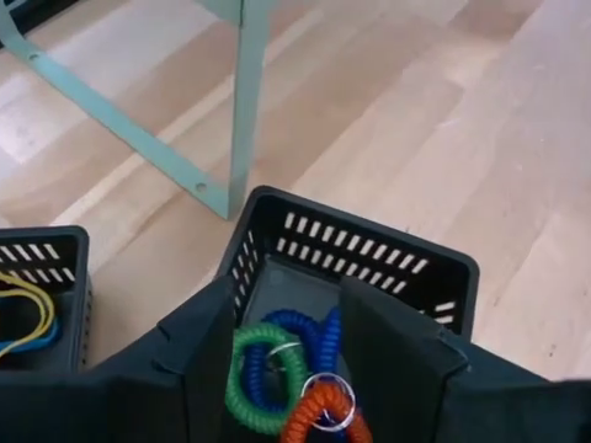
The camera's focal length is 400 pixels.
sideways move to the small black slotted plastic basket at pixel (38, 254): 0.11 m left
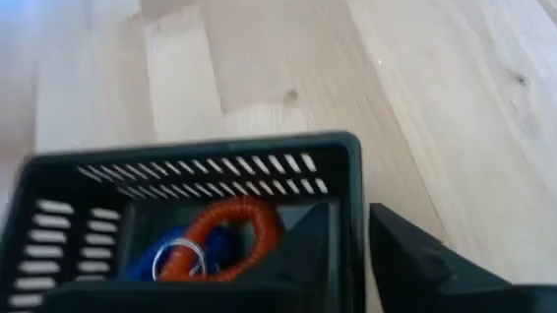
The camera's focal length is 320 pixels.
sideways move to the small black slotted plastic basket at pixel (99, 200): 0.12 m left
